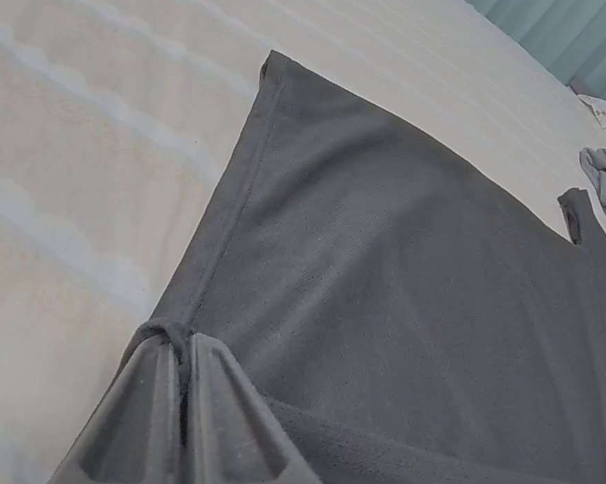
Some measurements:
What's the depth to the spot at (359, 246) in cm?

19.5 cm.

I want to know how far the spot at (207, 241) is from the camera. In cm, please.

15.6 cm.

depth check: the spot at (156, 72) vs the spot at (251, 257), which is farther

The spot at (156, 72).

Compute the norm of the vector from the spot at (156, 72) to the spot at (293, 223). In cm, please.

12.2 cm.

